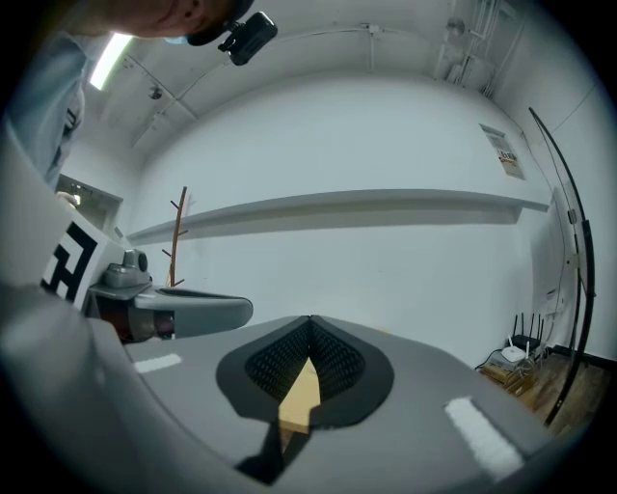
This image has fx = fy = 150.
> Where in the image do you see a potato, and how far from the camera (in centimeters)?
I'd need a view that shows the potato, and this one doesn't.
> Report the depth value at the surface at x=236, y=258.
About 98.1 centimeters from the camera.
